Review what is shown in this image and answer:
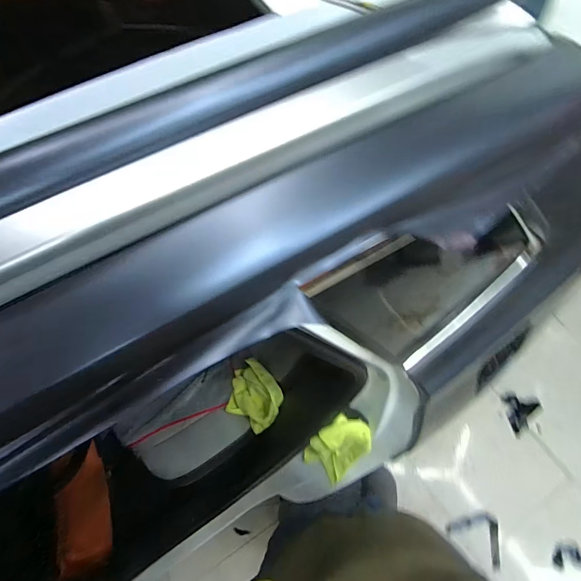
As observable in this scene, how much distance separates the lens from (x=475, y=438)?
174.5cm

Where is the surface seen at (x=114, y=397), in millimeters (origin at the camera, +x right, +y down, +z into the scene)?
(-165, 100, 320)

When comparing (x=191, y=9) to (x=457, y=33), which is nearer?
(x=457, y=33)

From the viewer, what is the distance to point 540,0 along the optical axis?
50.7cm

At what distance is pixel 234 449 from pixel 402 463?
1.005 metres

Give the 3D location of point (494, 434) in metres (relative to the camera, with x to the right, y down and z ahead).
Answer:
(1.039, 0.733, 1.737)

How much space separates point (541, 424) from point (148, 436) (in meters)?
1.881

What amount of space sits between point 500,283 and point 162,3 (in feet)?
4.584

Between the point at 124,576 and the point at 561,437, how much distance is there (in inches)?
80.19

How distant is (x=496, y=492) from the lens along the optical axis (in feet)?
5.416

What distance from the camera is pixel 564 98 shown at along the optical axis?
47.4 cm

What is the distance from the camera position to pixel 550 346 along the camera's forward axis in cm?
180.0

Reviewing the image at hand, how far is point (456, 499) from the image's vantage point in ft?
5.502

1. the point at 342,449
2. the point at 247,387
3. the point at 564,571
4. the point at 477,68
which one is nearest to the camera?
the point at 477,68

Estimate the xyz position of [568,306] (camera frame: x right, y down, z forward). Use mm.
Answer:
(1446, 86, 1766)

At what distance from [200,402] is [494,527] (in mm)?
1528

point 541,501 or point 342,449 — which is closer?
point 342,449

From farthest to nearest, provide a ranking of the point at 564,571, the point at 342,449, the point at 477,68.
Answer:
the point at 564,571, the point at 342,449, the point at 477,68

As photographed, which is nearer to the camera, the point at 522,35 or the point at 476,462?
the point at 522,35

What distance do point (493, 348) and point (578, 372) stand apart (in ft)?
4.725

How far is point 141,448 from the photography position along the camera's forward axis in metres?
1.076

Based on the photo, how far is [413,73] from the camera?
1.323ft

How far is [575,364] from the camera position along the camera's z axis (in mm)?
1753
